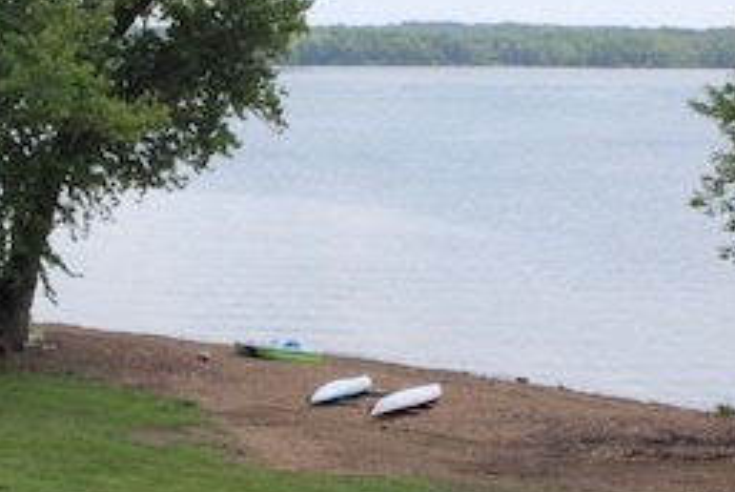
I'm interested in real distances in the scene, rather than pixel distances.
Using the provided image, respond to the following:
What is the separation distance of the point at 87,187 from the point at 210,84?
134 inches

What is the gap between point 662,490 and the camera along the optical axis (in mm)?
28359

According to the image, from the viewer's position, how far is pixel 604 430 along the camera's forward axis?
32.8 meters

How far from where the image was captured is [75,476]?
89.4 ft

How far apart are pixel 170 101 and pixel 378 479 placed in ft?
40.6

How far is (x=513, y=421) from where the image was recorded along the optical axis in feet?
110

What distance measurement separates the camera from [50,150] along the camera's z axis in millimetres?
34582

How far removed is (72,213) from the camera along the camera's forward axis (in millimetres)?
37736

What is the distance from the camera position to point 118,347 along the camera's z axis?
3945cm

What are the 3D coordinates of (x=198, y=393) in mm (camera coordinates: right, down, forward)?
(-3063, 2672, 34524)

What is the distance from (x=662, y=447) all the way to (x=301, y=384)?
7.97m

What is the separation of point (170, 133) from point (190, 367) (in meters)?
4.69

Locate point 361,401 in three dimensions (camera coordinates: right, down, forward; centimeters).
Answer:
(-11, 285, 3492)

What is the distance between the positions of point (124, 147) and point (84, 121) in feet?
13.0

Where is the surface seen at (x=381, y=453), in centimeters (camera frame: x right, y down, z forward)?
(22, 326, 3007)

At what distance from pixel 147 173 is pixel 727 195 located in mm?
14831

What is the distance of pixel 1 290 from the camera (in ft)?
122

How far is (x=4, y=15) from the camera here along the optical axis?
33592 mm
